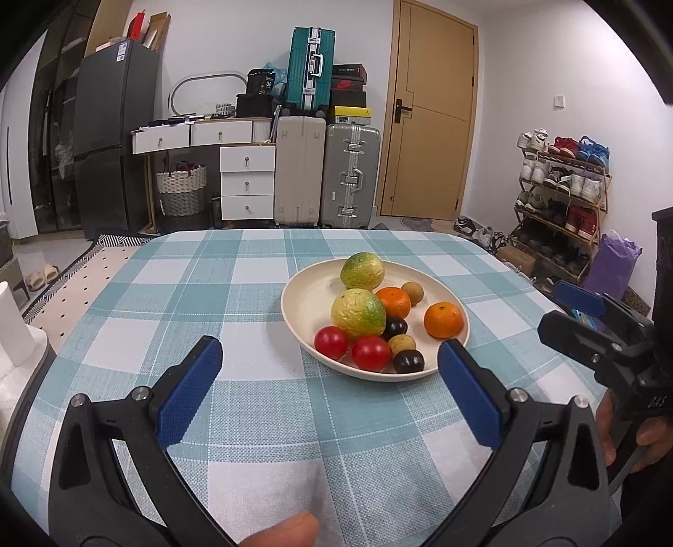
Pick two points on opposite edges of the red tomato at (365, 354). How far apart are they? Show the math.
True size ≈ 3.3 cm
Endpoints: (351, 354), (390, 354)
Size in pixels = 390 − 351 = 39 px
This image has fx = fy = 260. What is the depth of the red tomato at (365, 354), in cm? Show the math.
Depth = focal length × true size ÷ size in pixels = 260 × 3.3 ÷ 39 = 22.0 cm
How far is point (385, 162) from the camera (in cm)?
214.5
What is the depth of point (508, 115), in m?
1.659
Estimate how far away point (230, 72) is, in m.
1.428
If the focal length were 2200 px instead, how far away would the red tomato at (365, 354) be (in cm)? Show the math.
Depth = focal length × true size ÷ size in pixels = 2200 × 3.3 ÷ 39 = 186.2 cm
